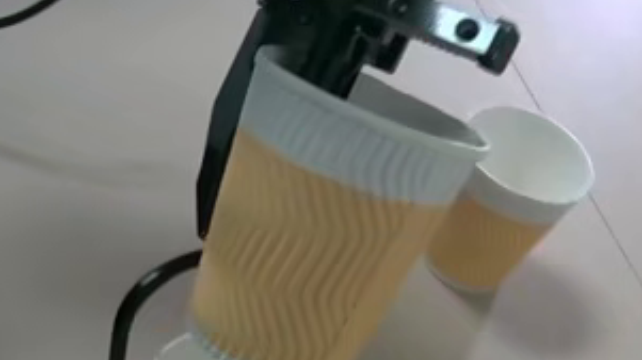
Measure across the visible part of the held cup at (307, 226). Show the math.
Actual span ≈ 6.1 cm
Edges: (215, 200), (418, 259)
Span in pixels = sqrt((418 - 215)^2 + (259 - 200)^2) = 211 px
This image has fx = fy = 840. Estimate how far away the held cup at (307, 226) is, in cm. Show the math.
Distance = focal length * actual span / span in pixels = 840 * 6.1 / 211 = 24.3 cm
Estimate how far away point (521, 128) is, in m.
0.47
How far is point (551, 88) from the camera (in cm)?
62.3
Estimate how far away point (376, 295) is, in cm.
24.4
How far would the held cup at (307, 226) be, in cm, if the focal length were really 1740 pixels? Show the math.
Distance = focal length * actual span / span in pixels = 1740 * 6.1 / 211 = 50.3 cm
